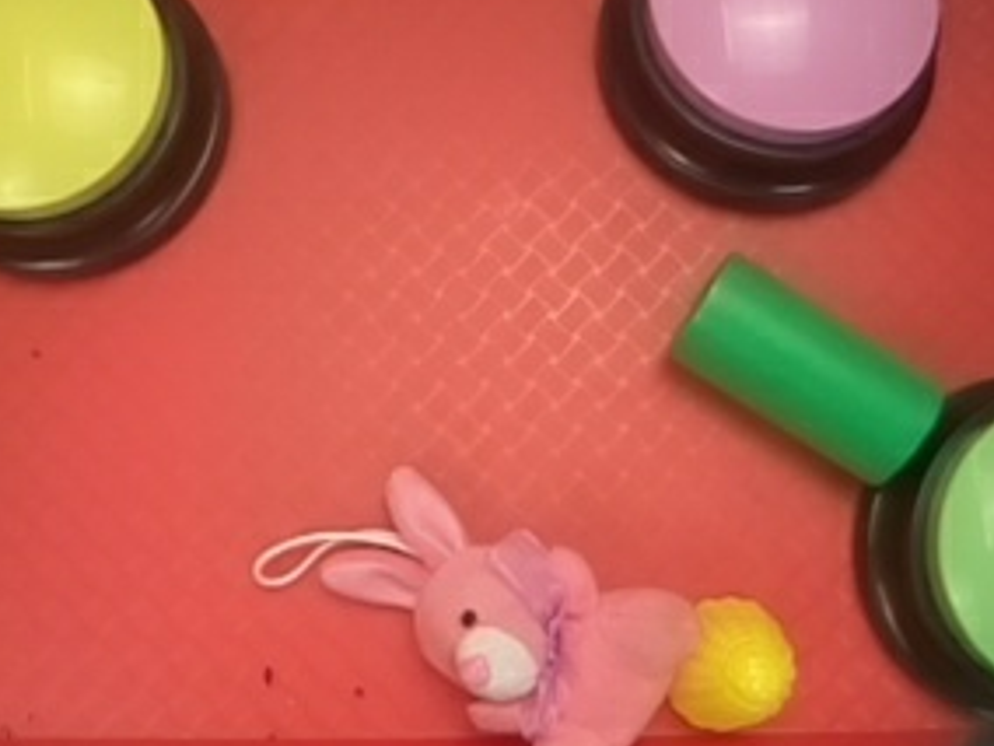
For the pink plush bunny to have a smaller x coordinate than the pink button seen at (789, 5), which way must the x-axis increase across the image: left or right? right
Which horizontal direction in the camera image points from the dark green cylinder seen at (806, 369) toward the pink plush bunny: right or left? left
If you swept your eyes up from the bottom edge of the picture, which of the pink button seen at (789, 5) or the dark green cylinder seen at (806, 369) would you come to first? the dark green cylinder
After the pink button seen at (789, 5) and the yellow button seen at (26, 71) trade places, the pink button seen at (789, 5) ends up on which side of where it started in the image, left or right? left
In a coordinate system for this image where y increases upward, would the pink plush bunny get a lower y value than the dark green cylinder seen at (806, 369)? yes
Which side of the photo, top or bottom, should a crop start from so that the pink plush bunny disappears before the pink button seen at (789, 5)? bottom
